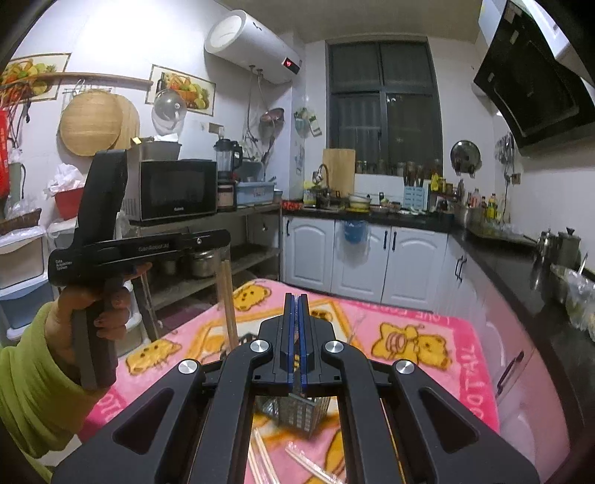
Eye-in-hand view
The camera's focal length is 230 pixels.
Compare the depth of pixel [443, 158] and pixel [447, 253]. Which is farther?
That's pixel [443, 158].

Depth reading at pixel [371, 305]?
Depth: 0.70 metres.

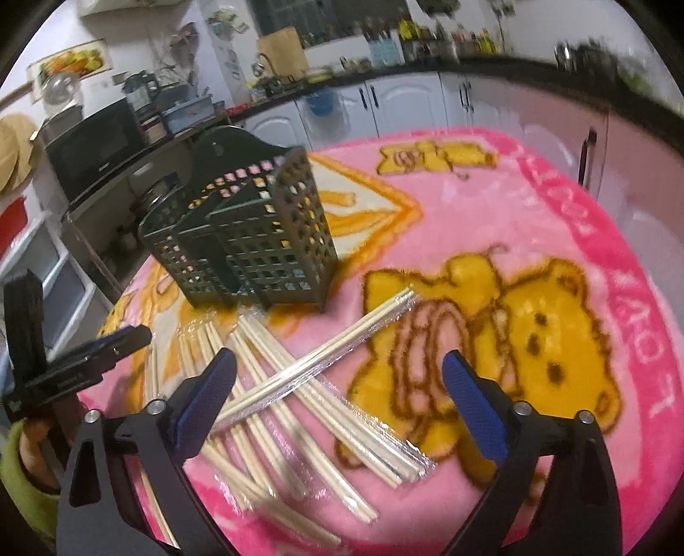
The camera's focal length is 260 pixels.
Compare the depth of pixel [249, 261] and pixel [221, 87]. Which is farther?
That's pixel [221, 87].

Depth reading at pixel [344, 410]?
Depth: 0.15 metres.

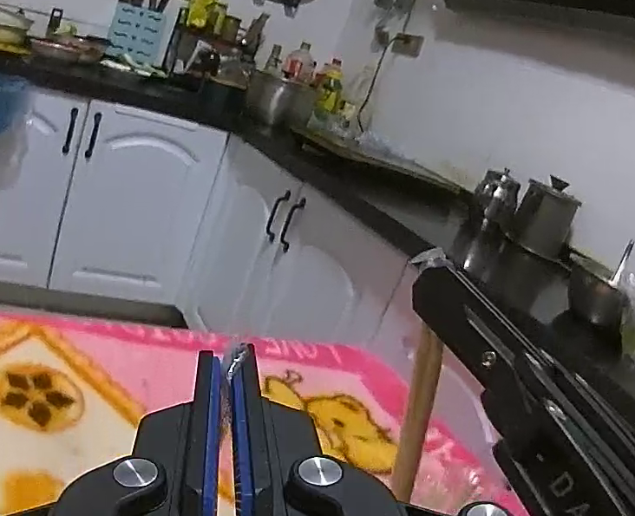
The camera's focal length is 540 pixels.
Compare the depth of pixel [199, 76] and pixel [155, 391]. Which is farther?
That's pixel [199, 76].

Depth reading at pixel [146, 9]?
Depth: 1.70 metres.

